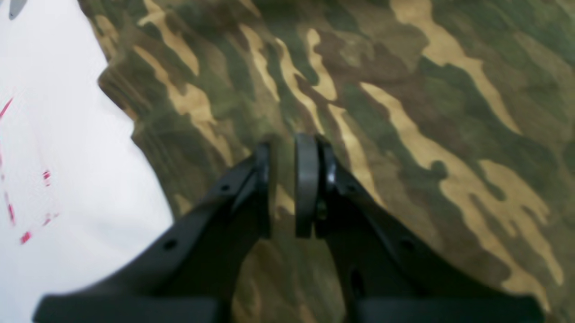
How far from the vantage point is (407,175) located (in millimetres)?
130

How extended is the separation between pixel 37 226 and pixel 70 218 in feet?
0.16

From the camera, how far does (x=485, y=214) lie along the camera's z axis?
11.8cm

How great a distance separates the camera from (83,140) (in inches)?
7.95

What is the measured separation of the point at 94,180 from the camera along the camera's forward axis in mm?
195

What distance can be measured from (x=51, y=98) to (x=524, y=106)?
0.35 m

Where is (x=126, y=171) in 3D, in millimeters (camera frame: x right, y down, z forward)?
(-125, 6, 184)

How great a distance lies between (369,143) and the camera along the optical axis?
0.449ft

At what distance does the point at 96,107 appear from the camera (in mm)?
199

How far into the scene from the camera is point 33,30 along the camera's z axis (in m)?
0.24

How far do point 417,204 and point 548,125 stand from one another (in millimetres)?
68

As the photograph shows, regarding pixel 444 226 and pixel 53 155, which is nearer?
pixel 444 226

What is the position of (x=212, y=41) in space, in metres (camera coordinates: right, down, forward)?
(-0.055, -0.085, 0.168)

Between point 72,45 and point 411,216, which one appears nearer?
point 411,216

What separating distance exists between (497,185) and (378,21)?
10.5 cm

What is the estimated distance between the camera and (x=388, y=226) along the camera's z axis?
0.07 meters

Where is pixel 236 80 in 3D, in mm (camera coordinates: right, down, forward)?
(-38, -56, 163)

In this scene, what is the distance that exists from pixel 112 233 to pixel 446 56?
25.0 centimetres

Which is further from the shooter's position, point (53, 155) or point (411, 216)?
point (53, 155)

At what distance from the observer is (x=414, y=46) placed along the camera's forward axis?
5.10 inches

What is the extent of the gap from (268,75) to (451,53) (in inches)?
4.02
